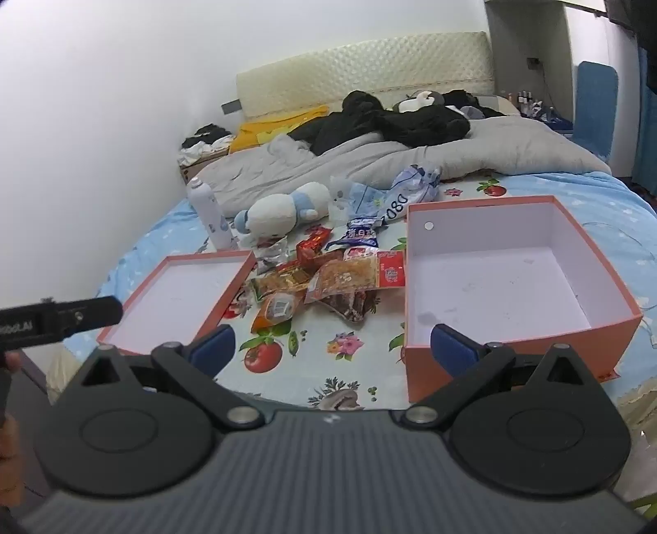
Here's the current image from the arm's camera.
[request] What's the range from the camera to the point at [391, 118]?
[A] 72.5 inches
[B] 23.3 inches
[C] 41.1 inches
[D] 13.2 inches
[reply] C
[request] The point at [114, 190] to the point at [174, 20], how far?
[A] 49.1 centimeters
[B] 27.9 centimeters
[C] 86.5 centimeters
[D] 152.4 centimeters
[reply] D
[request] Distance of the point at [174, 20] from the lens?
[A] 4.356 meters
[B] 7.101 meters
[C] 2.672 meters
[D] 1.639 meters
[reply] D
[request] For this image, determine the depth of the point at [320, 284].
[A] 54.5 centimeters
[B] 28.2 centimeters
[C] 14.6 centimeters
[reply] A
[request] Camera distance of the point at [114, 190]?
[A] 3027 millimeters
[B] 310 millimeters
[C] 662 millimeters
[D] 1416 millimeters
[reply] D
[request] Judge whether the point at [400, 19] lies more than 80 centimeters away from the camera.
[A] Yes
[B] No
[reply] A
